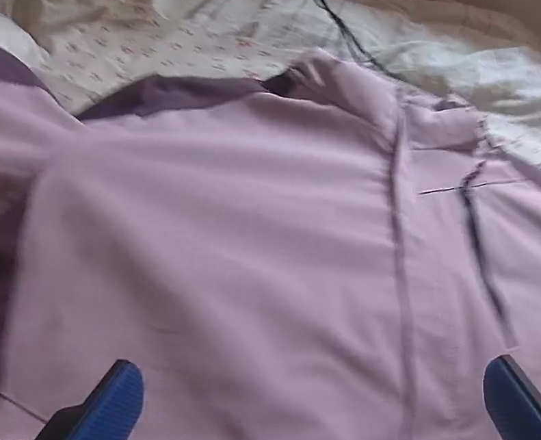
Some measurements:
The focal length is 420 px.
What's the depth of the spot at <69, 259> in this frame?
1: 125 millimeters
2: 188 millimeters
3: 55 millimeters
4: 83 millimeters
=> 2
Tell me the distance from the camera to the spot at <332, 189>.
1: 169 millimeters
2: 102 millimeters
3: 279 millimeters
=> 3
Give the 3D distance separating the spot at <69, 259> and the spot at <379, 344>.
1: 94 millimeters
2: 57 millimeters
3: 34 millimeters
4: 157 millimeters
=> 4
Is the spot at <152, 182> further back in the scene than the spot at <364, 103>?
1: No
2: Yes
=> 1
